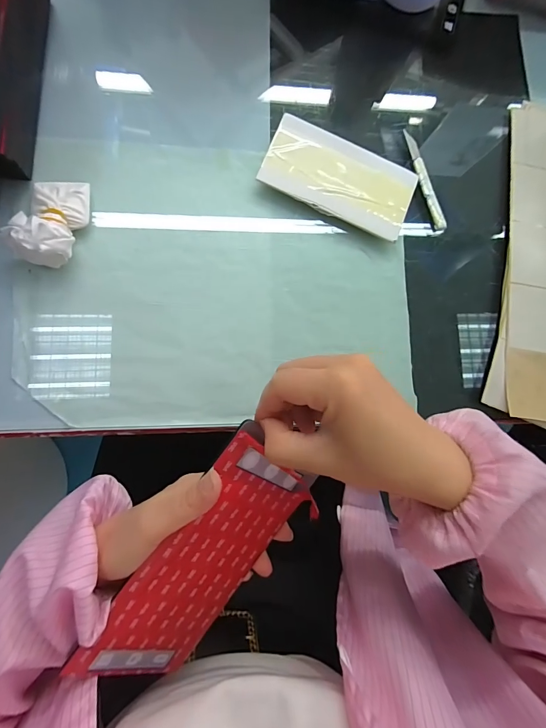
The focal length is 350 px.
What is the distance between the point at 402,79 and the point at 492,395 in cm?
45.7

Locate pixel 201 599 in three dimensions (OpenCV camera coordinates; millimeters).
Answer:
(-55, 177, 276)

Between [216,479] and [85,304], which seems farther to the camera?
[85,304]

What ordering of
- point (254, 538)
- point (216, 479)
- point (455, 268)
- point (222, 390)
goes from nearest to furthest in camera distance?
point (216, 479), point (254, 538), point (222, 390), point (455, 268)

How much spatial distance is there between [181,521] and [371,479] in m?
0.116

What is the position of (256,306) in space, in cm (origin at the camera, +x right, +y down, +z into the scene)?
(-1.7, -5.6, 32.9)

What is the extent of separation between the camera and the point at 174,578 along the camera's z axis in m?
0.252

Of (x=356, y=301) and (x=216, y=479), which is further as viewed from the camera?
(x=356, y=301)

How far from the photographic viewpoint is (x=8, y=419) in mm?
288

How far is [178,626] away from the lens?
27.3 centimetres

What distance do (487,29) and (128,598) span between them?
27.38 inches

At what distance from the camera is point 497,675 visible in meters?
0.268

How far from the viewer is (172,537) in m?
0.237

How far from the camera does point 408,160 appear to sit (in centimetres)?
36.4

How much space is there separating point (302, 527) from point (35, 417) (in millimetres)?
332

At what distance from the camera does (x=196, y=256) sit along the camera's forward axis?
1.061 ft

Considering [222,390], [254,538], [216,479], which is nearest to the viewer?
[216,479]

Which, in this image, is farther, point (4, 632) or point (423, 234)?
point (423, 234)

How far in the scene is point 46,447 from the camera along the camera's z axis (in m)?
0.622

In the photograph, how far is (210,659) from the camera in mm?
340

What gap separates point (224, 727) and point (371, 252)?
14.90 inches

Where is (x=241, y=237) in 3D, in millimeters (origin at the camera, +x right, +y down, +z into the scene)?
(-32, -125, 332)

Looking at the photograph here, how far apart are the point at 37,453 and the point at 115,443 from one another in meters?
0.193
